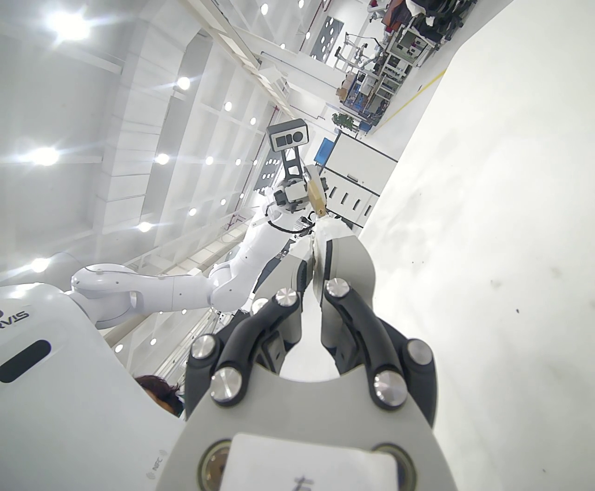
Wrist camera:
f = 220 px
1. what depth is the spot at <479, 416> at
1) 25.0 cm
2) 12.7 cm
2
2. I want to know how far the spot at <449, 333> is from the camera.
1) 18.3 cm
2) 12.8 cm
1
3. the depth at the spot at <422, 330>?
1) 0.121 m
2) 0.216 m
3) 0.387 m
2
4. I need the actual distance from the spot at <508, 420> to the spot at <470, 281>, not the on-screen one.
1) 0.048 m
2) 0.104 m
2
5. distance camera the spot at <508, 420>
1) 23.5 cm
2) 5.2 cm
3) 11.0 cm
3
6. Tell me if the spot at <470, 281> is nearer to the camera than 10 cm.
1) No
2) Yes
1
